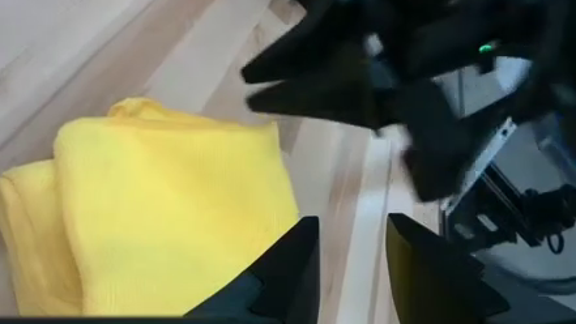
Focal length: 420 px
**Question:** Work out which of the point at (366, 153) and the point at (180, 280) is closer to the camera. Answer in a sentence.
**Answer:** That's the point at (180, 280).

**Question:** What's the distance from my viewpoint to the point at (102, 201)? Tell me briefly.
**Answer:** 218 mm or so.

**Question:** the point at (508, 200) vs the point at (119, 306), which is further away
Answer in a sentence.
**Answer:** The point at (508, 200) is deeper.

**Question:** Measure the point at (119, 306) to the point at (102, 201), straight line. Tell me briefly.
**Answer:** Just about 53 mm.

